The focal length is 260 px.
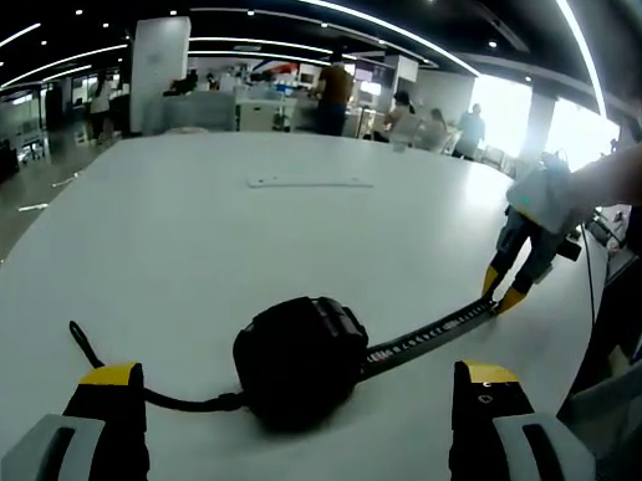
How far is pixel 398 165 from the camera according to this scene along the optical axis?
821mm

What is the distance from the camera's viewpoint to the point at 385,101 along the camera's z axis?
14.994ft

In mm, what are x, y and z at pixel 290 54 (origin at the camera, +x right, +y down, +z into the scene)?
(-689, -4431, 5095)

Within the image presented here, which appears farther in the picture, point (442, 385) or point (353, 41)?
point (353, 41)

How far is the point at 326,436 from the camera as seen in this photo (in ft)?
0.488

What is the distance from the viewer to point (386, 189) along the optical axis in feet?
1.957

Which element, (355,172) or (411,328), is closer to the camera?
(411,328)

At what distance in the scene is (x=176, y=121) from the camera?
3.406 ft

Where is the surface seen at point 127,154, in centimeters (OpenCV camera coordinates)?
(-56.8, -25.3, 59.4)

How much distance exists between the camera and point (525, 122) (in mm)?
3476

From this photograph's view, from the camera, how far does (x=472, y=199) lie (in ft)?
2.253

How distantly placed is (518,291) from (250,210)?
0.401m

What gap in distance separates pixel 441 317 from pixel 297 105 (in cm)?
384.3

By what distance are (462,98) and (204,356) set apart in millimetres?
6612

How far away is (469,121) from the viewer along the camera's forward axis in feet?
10.300

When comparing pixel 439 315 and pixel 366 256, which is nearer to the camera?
pixel 439 315

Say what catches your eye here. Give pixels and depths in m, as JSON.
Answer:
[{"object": "case", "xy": [300, 358], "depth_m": 0.135}]

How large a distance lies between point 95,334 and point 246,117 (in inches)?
154.30
